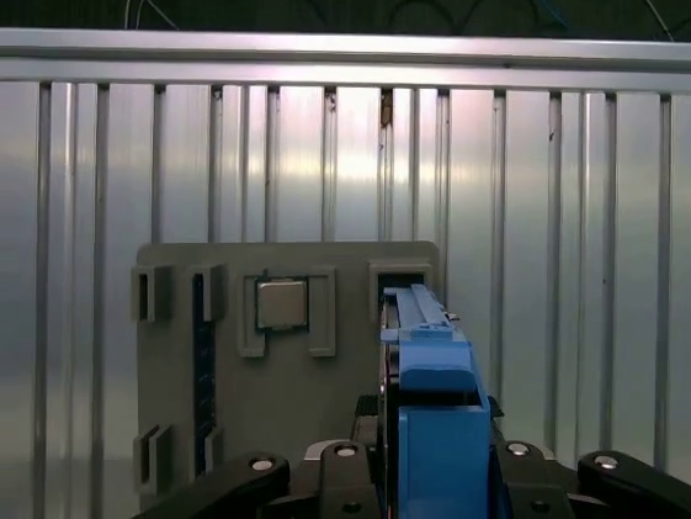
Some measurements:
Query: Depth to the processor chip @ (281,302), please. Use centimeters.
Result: 32.6 centimetres
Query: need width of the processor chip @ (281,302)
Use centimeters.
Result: 3.3 centimetres
